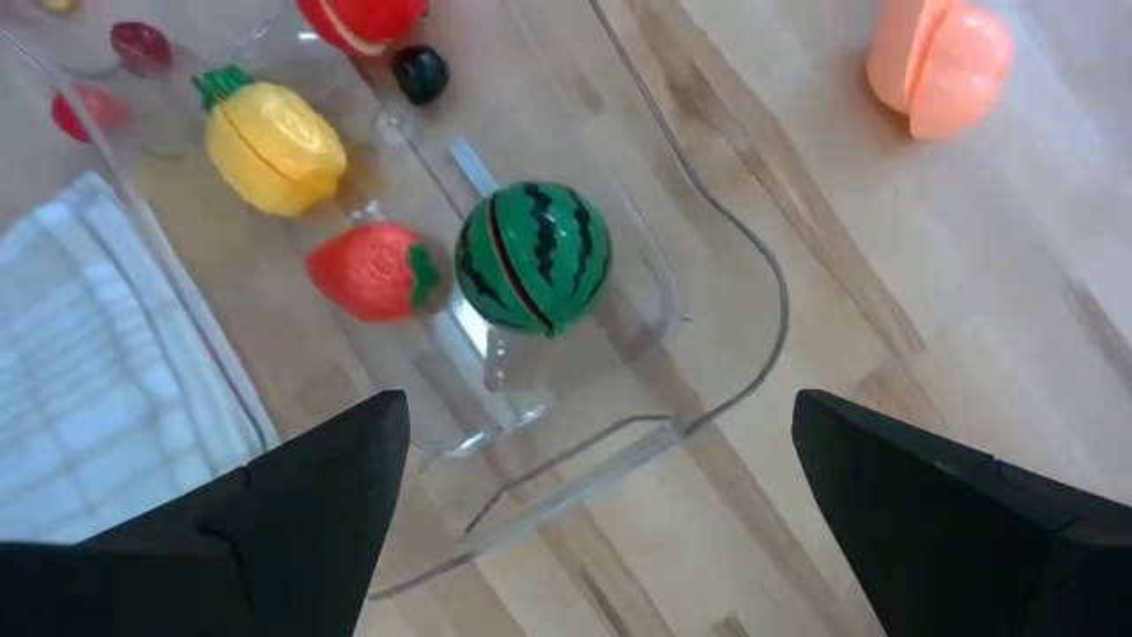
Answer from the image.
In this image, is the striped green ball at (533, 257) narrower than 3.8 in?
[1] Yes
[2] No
[1]
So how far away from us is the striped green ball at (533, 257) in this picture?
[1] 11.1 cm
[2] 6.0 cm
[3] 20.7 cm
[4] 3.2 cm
[3]
